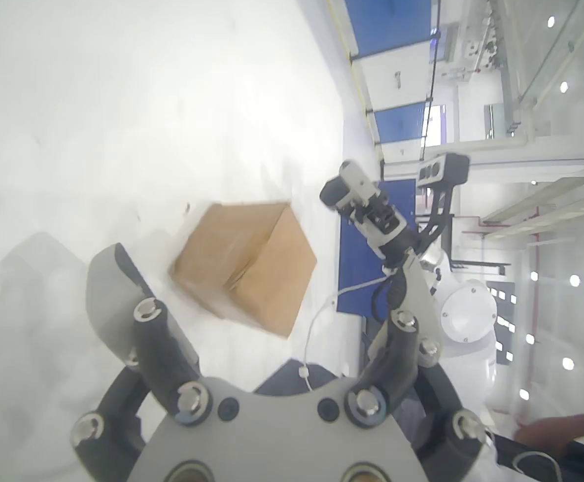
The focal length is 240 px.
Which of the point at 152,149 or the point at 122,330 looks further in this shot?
the point at 152,149

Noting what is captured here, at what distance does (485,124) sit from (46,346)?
7.044 metres

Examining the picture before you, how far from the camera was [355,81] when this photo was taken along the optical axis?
3738 millimetres

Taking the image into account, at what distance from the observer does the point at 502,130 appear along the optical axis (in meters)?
4.874

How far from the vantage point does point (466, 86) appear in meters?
5.265

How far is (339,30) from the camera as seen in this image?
2.956 meters

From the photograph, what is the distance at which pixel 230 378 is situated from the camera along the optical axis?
0.798 ft

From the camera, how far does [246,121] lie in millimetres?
266

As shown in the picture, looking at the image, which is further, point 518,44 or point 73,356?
point 518,44

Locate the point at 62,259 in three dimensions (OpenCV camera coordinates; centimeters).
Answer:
(-12.3, 1.0, 11.5)

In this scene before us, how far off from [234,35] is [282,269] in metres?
0.256

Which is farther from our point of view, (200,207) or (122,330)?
(200,207)

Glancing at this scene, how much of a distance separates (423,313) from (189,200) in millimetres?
182

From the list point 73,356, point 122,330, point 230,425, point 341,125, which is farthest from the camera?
point 341,125

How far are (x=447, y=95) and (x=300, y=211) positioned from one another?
6910 mm

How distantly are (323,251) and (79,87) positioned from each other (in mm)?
461

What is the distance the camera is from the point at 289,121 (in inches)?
14.38

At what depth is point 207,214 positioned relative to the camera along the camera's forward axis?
0.672ft

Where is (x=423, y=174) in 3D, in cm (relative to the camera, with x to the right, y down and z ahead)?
(17.8, -9.0, 32.5)

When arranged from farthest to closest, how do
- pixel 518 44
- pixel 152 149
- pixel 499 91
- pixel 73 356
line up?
pixel 499 91 > pixel 518 44 > pixel 152 149 > pixel 73 356

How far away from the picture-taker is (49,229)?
0.360 feet

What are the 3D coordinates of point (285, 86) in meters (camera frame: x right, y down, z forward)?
(-0.010, -0.231, 0.351)

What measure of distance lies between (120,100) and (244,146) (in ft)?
0.440
